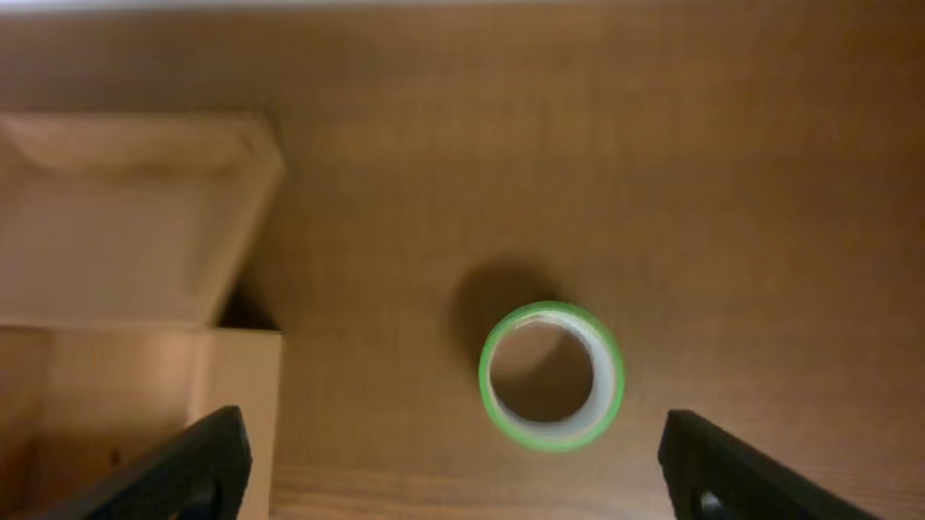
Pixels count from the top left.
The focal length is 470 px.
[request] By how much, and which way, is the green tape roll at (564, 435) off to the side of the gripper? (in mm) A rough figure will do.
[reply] I'd say 68mm right.
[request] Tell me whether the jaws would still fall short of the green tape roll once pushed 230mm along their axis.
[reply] no
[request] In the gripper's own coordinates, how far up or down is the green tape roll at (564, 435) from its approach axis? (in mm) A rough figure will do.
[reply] The gripper should go 161mm down.
